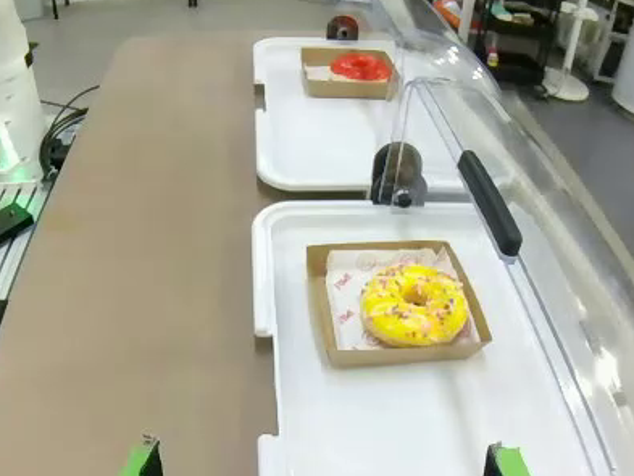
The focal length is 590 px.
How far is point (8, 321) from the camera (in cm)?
50.5
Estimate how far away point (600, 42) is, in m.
3.085
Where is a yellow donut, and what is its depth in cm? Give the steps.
Position in the image: (412, 305)
Edge pixels: (362, 305), (467, 305)
Apparent size = 467 − 362 = 105 px
Real size ≈ 9.1 cm
Distance from the camera = focal length × real size ÷ apparent size = 590 × 9.1 ÷ 105 = 51.1 cm
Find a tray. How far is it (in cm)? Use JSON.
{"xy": [318, 144], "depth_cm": 72.5}
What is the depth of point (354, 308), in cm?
52.6
